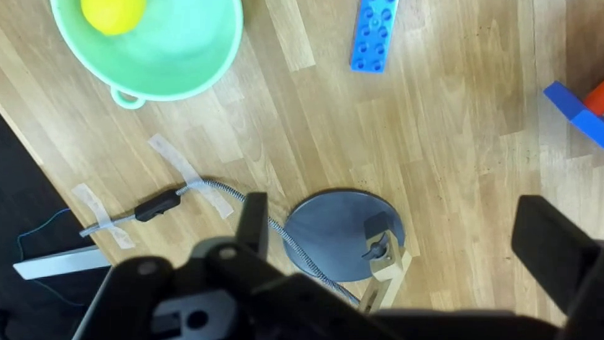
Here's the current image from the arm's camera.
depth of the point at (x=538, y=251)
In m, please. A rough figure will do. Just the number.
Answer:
0.14
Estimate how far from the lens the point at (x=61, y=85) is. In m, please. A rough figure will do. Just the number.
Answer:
0.47
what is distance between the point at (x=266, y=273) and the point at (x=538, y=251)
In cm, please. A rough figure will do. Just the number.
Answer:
9
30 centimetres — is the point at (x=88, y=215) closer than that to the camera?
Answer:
no
